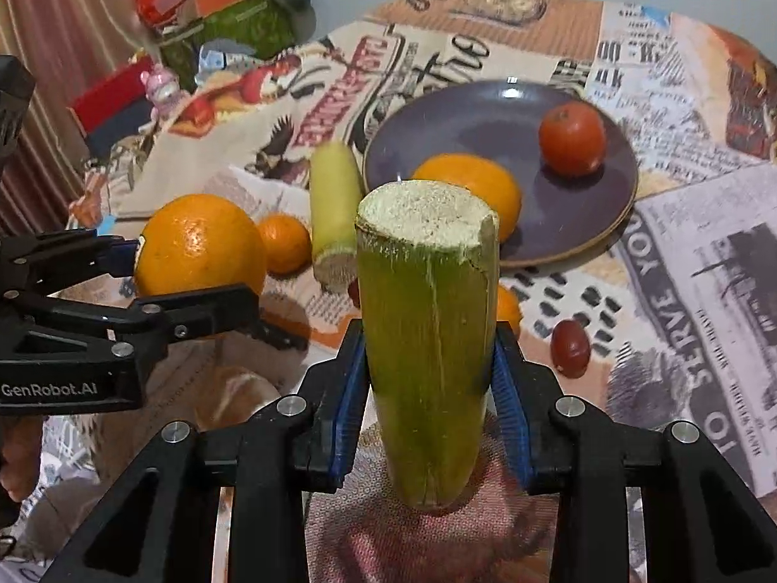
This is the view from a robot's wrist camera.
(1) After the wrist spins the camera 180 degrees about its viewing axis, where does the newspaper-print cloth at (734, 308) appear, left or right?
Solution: Left.
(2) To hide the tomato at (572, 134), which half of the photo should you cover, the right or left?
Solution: Right.
